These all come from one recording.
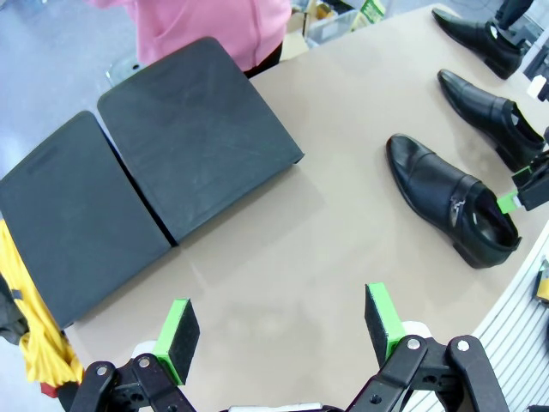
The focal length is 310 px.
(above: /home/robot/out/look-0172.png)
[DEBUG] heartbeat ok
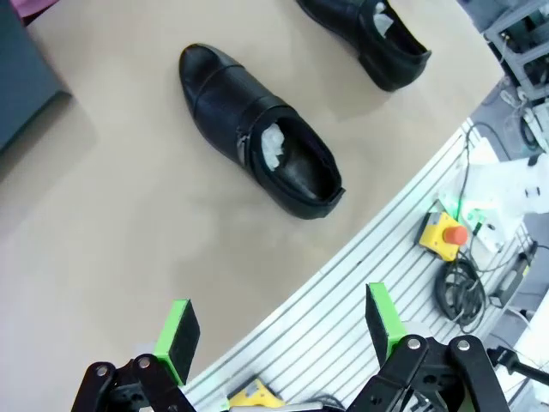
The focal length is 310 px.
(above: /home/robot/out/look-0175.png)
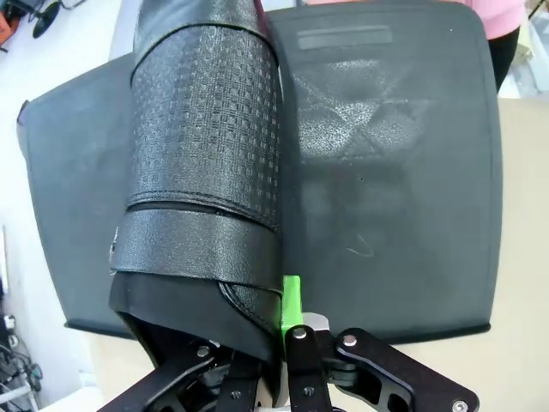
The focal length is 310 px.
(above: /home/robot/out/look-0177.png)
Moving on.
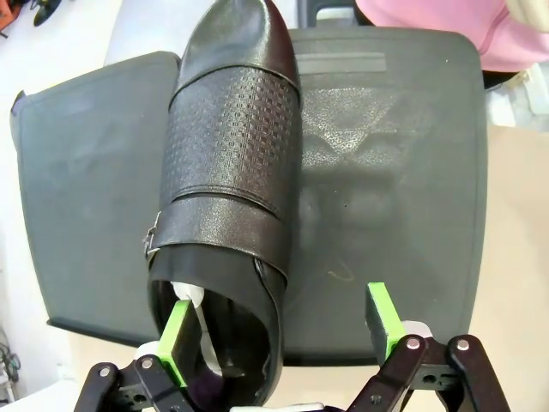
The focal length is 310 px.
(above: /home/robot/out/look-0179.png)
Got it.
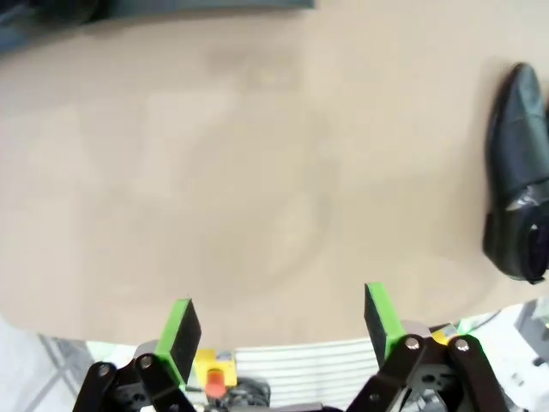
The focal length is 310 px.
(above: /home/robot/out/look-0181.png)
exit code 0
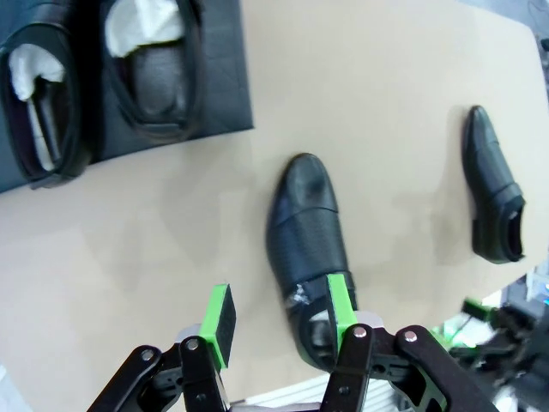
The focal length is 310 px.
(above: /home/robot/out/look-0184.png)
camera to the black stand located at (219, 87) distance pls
279 millimeters

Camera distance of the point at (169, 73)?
254 millimeters

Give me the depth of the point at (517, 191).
387 millimeters

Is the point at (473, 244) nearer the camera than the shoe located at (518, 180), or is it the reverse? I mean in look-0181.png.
the shoe located at (518, 180)

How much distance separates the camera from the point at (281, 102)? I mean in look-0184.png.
369 millimeters

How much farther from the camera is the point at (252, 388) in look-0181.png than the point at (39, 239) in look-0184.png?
283 millimeters

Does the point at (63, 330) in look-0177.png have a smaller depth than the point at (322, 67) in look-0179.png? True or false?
false

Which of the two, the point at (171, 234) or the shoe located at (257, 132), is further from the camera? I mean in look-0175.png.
the point at (171, 234)

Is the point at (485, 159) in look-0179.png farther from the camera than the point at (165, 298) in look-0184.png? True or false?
false

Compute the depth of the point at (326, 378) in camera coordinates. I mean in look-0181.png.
635 millimeters

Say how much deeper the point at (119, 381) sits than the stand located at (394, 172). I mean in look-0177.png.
149 millimeters

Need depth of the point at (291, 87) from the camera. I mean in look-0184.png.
369 millimeters

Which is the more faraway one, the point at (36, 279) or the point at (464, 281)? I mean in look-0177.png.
the point at (36, 279)

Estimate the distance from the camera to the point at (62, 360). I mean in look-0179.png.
1403 millimeters

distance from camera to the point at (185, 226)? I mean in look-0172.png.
395 millimeters

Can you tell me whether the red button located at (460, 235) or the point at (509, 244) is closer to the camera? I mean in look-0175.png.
the red button located at (460, 235)

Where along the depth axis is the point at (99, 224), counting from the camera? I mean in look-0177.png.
250 millimeters

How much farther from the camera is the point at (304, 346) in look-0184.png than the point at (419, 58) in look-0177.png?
175 millimeters

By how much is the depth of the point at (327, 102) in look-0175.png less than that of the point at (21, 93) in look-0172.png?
1219 millimeters

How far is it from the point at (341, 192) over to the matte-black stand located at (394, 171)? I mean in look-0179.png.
38 millimeters

